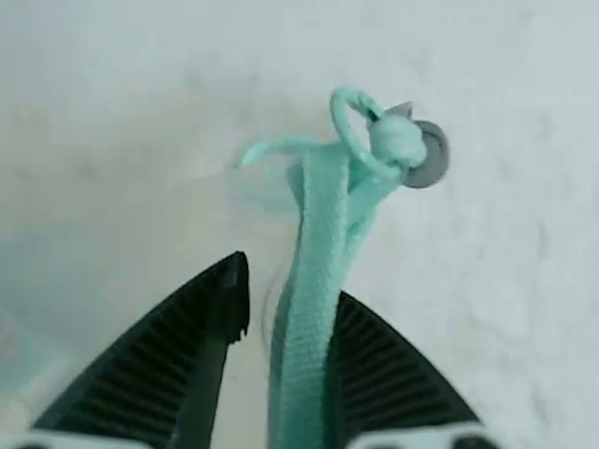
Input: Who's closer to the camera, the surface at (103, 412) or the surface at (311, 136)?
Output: The surface at (103, 412)
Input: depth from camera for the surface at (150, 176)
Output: ~0.209 m
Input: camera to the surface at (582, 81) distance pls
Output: ~0.203 m
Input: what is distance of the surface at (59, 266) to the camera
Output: ~0.211 m
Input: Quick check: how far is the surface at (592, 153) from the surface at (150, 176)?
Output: ~0.167 m
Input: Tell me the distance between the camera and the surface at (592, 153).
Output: ~0.203 m
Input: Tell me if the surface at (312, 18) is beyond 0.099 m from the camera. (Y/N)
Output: Y
